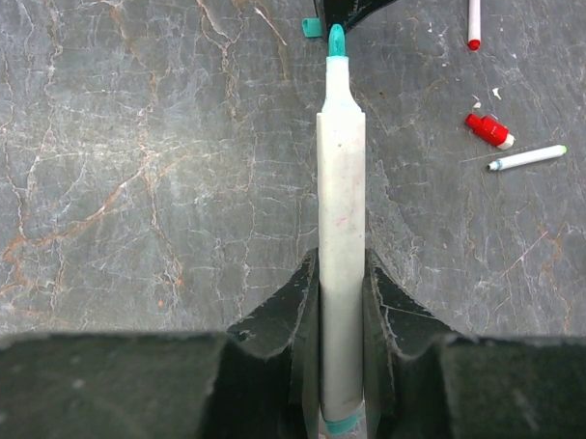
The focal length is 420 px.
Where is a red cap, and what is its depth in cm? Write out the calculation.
Position in the image: (486, 127)
Edge pixels: (468, 115), (505, 141)
Size in the image = √((505 − 468)² + (141 − 115)²) = 45 px
Real size ≈ 3.5 cm
Depth = focal length × real size ÷ size in the image = 420 × 3.5 ÷ 45 = 32.7 cm
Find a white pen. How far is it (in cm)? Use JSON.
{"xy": [557, 150], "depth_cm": 34.7}
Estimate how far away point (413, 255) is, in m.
0.29
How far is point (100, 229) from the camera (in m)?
0.23
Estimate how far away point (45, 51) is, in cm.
24.1
